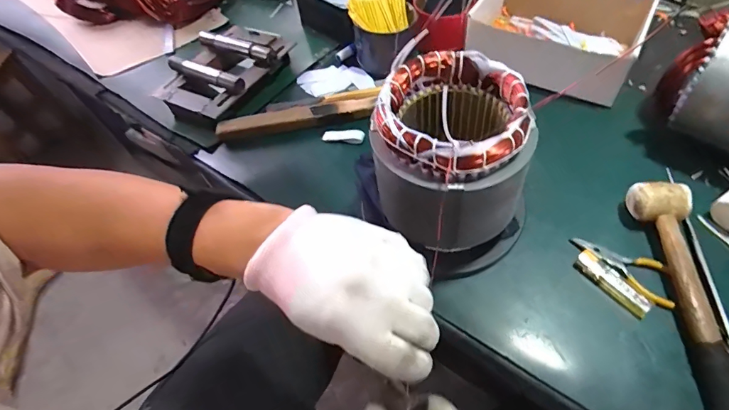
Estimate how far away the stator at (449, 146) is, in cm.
42.5
